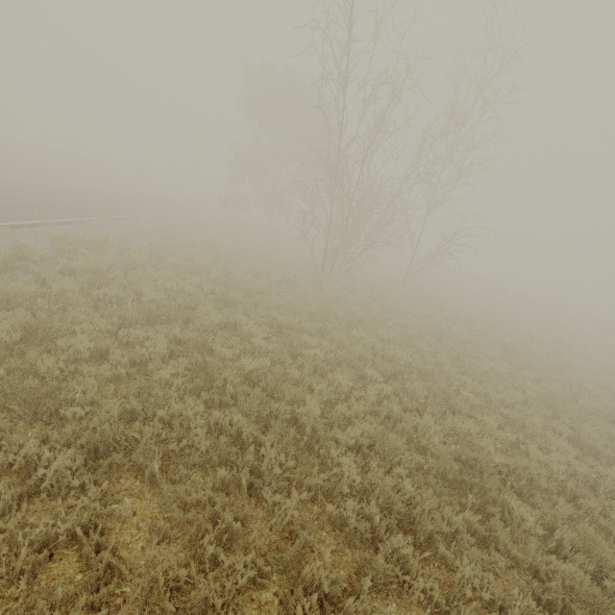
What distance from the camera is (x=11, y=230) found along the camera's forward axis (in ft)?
35.1

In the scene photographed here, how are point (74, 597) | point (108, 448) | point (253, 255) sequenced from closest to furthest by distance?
point (74, 597) < point (108, 448) < point (253, 255)

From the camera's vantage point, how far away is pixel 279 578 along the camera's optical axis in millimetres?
3398

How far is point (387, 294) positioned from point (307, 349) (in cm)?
1065

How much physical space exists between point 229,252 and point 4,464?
13775 mm

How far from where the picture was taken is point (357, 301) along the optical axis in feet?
47.2

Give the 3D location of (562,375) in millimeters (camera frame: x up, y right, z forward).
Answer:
(-2599, 9788, 11797)

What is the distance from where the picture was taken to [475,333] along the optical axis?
15.2 meters

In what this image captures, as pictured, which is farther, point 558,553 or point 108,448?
point 558,553

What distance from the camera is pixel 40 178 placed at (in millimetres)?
21922

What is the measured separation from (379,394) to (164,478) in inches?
185

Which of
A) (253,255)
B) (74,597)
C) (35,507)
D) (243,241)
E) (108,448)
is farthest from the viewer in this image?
(243,241)

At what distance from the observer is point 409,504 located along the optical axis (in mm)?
4785

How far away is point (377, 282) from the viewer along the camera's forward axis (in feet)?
65.6

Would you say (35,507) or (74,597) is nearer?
(74,597)

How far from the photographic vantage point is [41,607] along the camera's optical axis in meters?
2.45

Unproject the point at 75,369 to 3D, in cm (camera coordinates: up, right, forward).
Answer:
(-110, -412, 546)

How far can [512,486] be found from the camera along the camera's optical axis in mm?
5715

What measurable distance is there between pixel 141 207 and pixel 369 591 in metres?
24.6

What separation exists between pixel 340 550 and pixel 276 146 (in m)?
32.7

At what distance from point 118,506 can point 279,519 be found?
1.90 m

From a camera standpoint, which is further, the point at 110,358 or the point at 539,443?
the point at 539,443

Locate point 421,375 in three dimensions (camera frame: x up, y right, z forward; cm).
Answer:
(-208, 349, 942)
